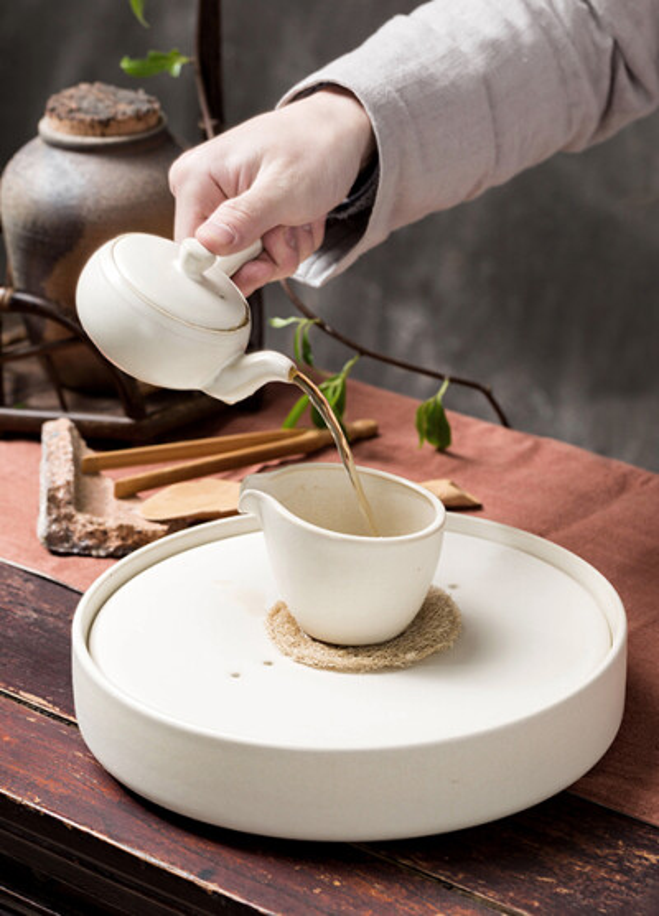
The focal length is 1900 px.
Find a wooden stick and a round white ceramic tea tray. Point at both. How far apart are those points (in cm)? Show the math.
Wooden stick: at (243, 457), depth ≈ 122.3 cm
Round white ceramic tea tray: at (345, 729), depth ≈ 84.9 cm
Offset across the image ≈ 13.7 cm
Depth offset = 122.3 - 84.9 = 37.4 cm
Distance = √(offset across the image² + depth offset²) = √(13.7² + 37.4²) = 39.8 cm
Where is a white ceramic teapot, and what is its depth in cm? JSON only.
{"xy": [175, 317], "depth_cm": 88.8}
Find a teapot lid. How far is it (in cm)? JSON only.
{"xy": [178, 280], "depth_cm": 89.8}
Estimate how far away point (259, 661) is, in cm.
90.9
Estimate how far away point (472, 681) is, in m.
0.89
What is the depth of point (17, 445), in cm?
127.2
